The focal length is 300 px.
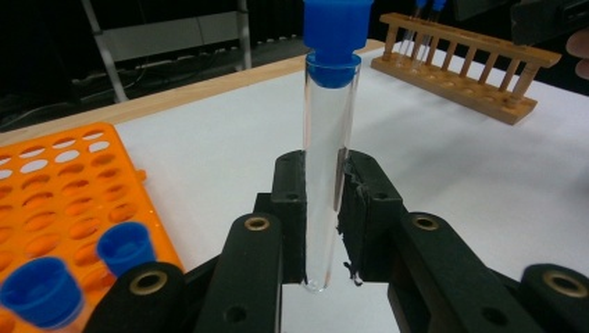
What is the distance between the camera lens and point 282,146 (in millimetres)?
342

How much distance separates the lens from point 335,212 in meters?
0.09

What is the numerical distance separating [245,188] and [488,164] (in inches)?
10.33

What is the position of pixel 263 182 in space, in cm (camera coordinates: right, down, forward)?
(-3.1, 1.5, 29.5)

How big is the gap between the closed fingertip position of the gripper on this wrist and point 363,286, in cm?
13.4

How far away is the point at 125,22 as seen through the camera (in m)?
1.56

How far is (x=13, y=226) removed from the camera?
0.618 ft

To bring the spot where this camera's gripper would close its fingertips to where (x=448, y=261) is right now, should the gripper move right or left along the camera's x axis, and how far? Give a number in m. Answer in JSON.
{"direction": "right", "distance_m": 0.021}

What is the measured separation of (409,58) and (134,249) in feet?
1.77

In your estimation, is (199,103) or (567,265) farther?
(199,103)

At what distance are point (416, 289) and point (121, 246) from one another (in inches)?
3.63

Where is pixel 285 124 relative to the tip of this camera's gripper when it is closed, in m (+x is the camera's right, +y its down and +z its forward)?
(-0.021, -0.062, 0.264)

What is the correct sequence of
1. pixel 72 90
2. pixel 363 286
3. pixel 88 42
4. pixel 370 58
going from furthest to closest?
1. pixel 88 42
2. pixel 72 90
3. pixel 370 58
4. pixel 363 286

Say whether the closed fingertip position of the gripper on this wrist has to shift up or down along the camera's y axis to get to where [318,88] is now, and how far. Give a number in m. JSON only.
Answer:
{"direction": "up", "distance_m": 0.026}

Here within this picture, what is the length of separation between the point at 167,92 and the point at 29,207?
31.6 cm

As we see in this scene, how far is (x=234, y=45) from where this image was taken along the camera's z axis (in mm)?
2250

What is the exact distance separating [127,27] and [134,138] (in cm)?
146.4

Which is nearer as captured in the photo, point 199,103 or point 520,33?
point 520,33

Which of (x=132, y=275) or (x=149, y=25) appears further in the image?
(x=149, y=25)

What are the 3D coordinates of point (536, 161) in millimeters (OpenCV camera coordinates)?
(271, -6, 334)

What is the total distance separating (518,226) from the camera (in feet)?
0.86

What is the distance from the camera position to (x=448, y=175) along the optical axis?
0.31 meters

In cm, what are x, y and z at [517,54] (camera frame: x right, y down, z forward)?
(27.0, -13.7, 36.2)

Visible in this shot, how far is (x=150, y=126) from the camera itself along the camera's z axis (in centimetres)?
36.6

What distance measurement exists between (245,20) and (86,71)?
98.8 cm

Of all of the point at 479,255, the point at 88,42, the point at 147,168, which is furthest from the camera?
the point at 88,42

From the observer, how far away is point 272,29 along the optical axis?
2.43 meters
